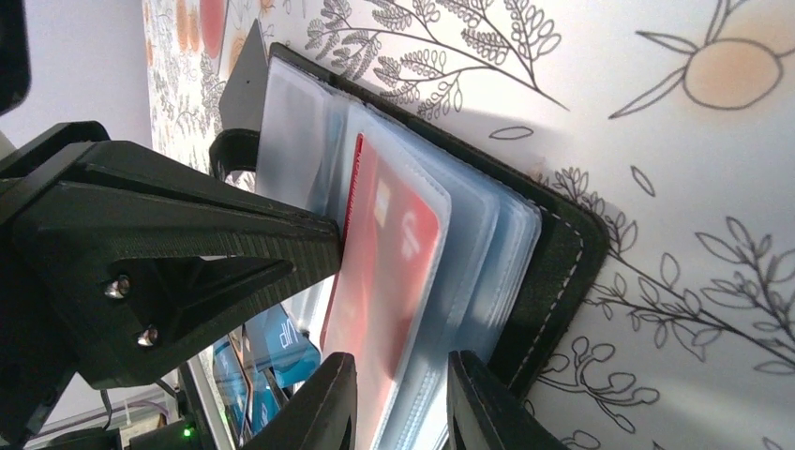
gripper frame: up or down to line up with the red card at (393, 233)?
up

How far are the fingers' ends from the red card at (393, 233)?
3.3 centimeters

